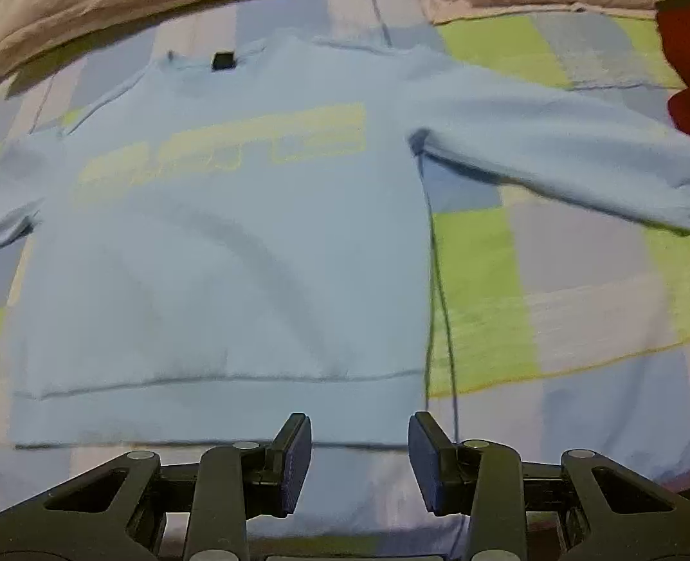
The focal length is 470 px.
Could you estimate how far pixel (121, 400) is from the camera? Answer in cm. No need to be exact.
40

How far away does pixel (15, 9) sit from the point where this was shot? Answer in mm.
595

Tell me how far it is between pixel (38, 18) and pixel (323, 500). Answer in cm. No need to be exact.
86

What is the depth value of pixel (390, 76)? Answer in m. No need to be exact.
0.55

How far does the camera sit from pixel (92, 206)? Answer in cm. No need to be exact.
53

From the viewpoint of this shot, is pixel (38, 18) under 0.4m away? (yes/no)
no

